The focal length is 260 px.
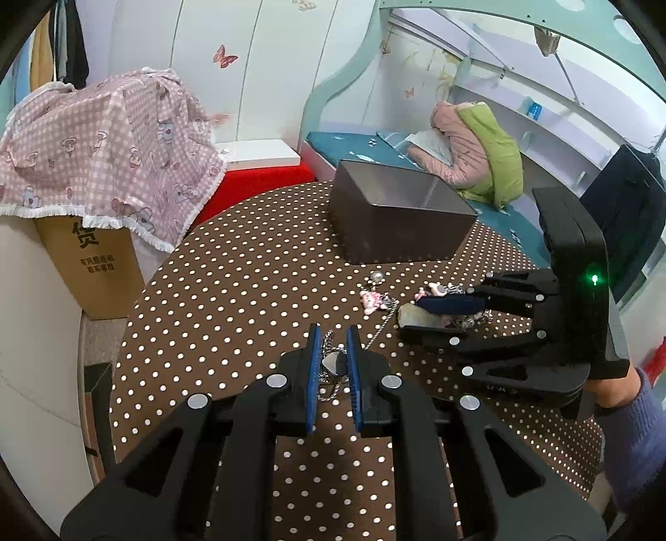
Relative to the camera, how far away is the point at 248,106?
1.117 m

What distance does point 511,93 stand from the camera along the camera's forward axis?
1.118 m

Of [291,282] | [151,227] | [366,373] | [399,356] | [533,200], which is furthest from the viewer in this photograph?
[533,200]

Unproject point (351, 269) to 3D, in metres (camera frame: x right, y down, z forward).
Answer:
(0.017, 0.001, 0.241)

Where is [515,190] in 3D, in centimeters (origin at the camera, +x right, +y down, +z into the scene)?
(103.0, -43.9, 112.5)

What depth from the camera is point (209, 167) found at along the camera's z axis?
0.964m

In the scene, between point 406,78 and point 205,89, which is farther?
point 406,78

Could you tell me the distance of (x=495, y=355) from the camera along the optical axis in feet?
0.423

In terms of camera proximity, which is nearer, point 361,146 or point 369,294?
point 369,294

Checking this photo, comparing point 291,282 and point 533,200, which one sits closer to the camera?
point 291,282

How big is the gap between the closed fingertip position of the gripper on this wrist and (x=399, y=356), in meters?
0.082

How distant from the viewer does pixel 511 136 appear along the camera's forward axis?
1227 mm

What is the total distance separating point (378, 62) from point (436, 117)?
498 mm

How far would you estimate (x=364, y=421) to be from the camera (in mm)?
66

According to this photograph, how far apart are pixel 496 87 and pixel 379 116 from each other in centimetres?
94.6

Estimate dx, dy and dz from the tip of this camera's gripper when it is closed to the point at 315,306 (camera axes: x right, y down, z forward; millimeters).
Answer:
(-14, -4, 73)

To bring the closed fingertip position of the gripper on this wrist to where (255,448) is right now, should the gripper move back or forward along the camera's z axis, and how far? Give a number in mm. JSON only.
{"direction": "back", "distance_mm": 80}

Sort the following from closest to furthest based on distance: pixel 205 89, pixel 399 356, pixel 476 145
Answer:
pixel 399 356, pixel 205 89, pixel 476 145

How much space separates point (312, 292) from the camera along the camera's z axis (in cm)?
21.2

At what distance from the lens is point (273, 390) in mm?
74

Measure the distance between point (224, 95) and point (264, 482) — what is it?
57.19 inches

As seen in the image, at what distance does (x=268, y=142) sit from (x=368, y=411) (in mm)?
1469

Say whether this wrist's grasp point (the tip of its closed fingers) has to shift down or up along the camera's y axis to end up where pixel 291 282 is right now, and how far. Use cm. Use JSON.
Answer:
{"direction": "up", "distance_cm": 2.3}

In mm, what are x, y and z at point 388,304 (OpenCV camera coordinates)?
(49, 31, 218)

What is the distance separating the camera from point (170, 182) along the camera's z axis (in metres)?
0.817

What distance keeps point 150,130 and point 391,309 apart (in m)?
0.854

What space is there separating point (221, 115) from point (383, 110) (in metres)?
1.032
